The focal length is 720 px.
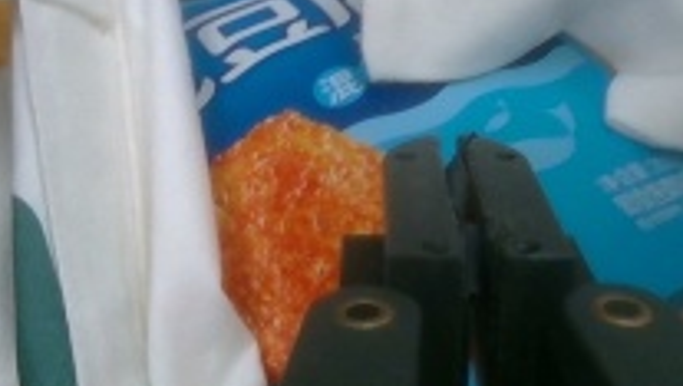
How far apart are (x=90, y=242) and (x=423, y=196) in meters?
0.11

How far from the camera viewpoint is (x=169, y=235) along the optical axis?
18.0 centimetres

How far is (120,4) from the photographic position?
216 mm

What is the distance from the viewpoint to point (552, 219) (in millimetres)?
84

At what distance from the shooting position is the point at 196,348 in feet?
0.56

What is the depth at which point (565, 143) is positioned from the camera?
0.19 m

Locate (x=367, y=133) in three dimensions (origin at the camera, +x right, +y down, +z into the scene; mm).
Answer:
(7, -16, 194)

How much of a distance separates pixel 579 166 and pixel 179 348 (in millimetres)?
109

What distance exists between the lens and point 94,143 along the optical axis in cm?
18.9

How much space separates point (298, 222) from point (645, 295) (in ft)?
0.40

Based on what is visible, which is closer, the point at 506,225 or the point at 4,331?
the point at 506,225

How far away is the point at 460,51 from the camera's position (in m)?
0.20

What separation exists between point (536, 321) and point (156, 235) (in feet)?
0.41

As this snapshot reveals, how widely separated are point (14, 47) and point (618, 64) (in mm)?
174

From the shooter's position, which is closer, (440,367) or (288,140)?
(440,367)

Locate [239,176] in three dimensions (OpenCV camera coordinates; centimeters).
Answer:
(-2.8, -0.5, 20.0)

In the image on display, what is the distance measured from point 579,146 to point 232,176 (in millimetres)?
95

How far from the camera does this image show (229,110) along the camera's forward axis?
8.35 inches

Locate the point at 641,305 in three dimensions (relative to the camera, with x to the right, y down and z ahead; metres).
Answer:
(0.030, 0.011, 0.070)

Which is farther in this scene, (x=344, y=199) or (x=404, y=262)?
(x=344, y=199)

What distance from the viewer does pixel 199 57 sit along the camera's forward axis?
22.7cm
